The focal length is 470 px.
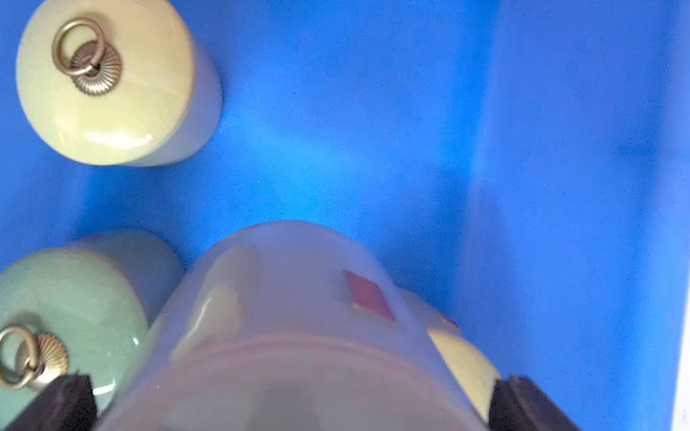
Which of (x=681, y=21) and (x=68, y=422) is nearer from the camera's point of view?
(x=68, y=422)

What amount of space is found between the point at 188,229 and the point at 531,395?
0.238 meters

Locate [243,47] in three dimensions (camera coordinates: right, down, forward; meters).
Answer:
(-0.065, -0.099, 0.280)

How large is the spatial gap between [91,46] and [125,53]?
0.014m

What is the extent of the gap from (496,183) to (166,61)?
190mm

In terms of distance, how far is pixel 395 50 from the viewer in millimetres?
288

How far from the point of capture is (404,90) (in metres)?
0.291

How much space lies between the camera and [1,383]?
189 millimetres

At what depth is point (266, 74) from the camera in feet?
0.927

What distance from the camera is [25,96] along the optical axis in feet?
0.615

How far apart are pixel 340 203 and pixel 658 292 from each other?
0.162 meters

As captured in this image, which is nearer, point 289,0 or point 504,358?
point 504,358

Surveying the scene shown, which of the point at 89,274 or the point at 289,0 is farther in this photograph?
the point at 289,0

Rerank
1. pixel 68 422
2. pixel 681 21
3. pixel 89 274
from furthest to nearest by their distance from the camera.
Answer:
pixel 89 274, pixel 681 21, pixel 68 422

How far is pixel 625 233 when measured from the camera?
18.8 centimetres

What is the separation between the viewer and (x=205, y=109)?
0.233m

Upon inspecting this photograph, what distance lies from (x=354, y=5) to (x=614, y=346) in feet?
0.696

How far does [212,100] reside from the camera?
246 millimetres

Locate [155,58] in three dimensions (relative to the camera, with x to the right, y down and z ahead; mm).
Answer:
(-83, -64, 190)

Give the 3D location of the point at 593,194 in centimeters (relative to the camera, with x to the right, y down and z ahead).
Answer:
(10.1, -1.0, 20.5)

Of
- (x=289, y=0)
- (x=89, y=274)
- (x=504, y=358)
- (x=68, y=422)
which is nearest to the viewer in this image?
(x=68, y=422)

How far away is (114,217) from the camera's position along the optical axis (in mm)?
281

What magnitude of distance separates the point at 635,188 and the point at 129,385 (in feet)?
0.600
